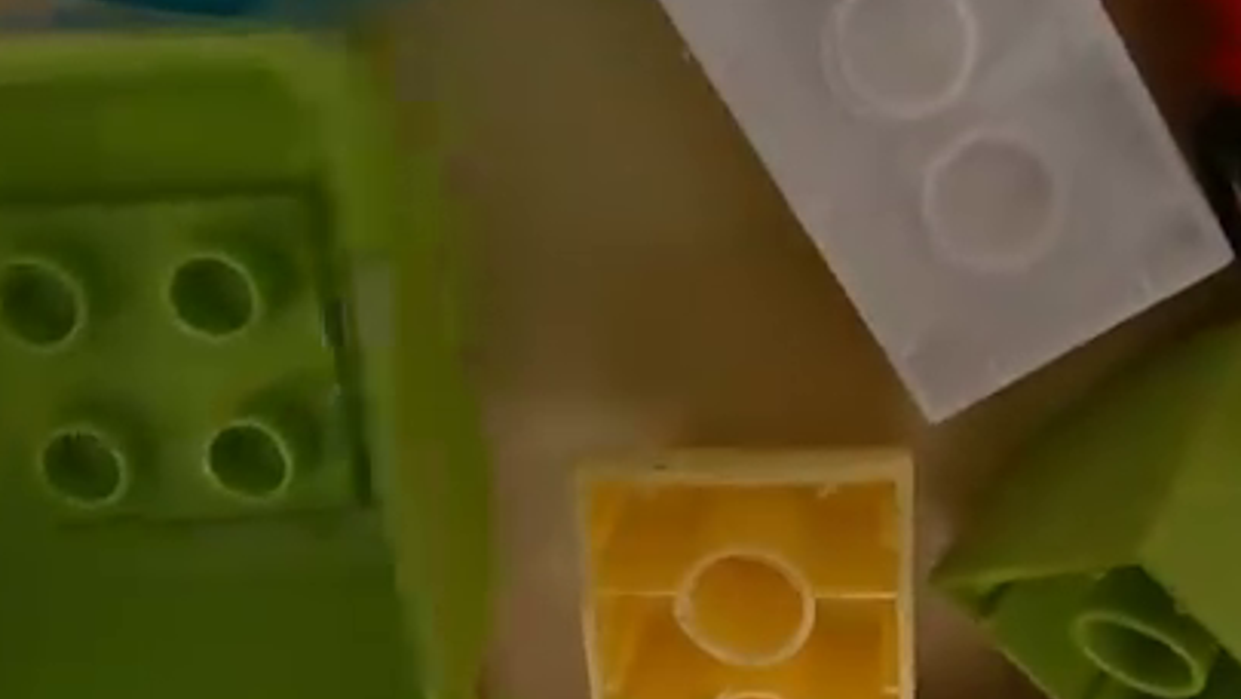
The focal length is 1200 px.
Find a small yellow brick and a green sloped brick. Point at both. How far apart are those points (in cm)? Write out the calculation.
Small yellow brick: pixel (752, 676), depth: about 12.3 cm
Green sloped brick: pixel (1199, 547), depth: about 10.6 cm
Difference across the image: about 4.3 cm
Depth difference = 12.3 - 10.6 = 1.7 cm
Distance = sqrt(difference across the image^2 + depth difference^2) = sqrt(4.3^2 + 1.7^2) = 4.6 cm
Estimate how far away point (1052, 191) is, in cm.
11.1
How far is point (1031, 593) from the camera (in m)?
0.13
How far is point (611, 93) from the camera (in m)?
0.12
